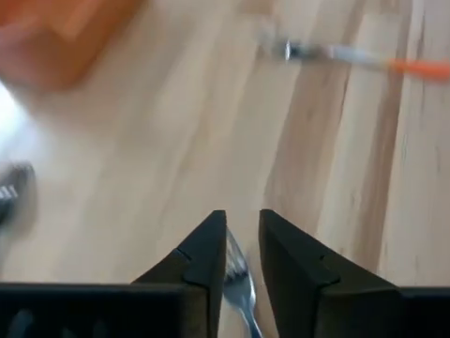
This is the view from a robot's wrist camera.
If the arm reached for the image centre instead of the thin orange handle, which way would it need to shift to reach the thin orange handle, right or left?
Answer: right
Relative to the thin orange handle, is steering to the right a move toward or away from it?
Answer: toward
